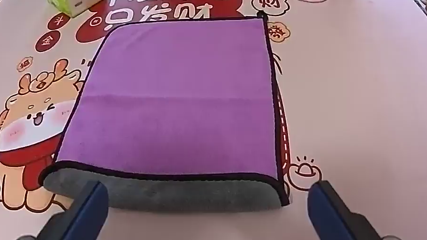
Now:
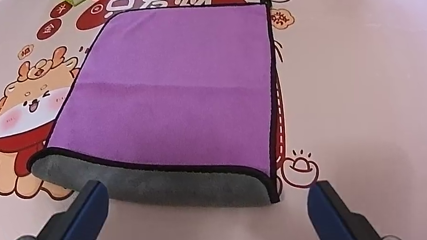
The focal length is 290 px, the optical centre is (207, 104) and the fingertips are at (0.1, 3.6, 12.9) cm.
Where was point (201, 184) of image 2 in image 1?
[215, 191]
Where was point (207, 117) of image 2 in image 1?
[213, 127]
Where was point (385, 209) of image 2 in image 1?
[381, 207]
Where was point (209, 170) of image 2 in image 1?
[221, 178]
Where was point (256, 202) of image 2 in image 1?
[266, 206]
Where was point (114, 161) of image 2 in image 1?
[127, 173]
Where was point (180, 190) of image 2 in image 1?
[194, 198]
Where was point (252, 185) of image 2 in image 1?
[262, 190]
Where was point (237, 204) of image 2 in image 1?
[249, 209]
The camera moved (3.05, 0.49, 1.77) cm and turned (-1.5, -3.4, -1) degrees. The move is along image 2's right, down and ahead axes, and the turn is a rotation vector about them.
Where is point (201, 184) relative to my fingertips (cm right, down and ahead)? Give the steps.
Match in image 1: (215, 191)
Lens distortion: small
Without the rotation = (215, 191) rotated by (1.5, 3.4, 1) degrees = (231, 183)
Shift in x = 231 - 201 = 30 px
Pixels from centre = 231 - 207 = 24 px
Depth = (focal length * move right - pixels from centre * move ahead) / shift = (290 * 3.05 - 24 * 1.77) / 30 = (884.5 - 42.48) / 30 = 842.02 / 30 = 28.1 cm
Right of the camera = (x - centre x) * depth / focal length = (201 - 207) * 28.1 / 290 = -0.6 cm
Down from the camera = (y - centre y) * depth / focal length = (184 - 104) * 28.1 / 290 = 7.8 cm
From the fingertips = (right, down, depth) - fingertips = (-0.6, 7.8, 28.1) - (0.1, 3.6, 12.9) = (-0.7, 4.2, 15.2) cm
Between the fingers? no
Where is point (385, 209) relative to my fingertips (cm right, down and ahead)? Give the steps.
Match in image 1: (381, 207)
Lens distortion: too large to triangulate
Depth ≈ 26.4 cm
Right of the camera ≈ 19.8 cm
Down from the camera ≈ 11.7 cm
From the fingertips = (right, down, depth) - fingertips = (19.8, 11.7, 26.4) - (0.1, 3.6, 12.9) = (19.7, 8.1, 13.5) cm
Between the fingers? no
